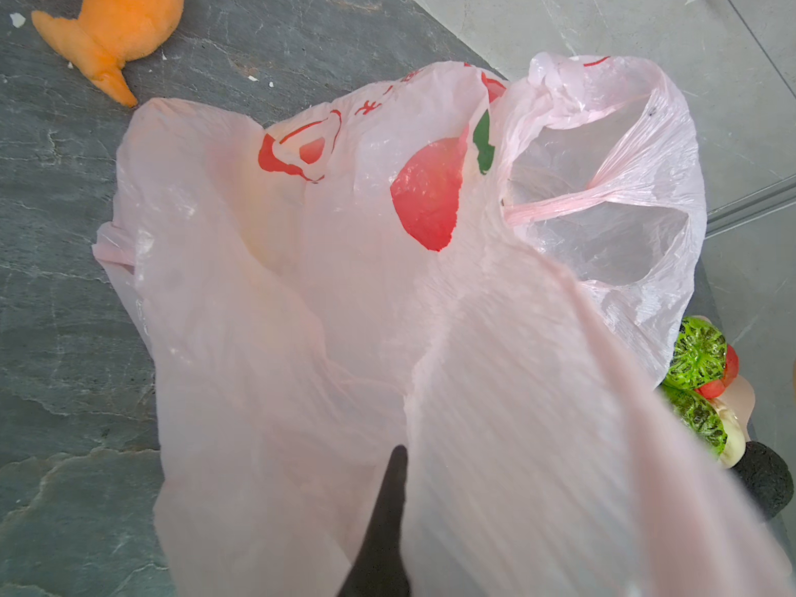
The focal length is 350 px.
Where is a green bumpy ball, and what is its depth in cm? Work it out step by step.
Location: (697, 367)
Endpoints: (690, 389), (710, 323)
Size in the image = √((710 − 690)² + (389 − 323)²) = 69 px
Physical size ≈ 6.4 cm
Depth = focal length × physical size ÷ size in the image = 350 × 6.4 ÷ 69 = 32.5 cm
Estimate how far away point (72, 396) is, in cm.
16.5
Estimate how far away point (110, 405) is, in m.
0.171
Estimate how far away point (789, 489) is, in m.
0.355
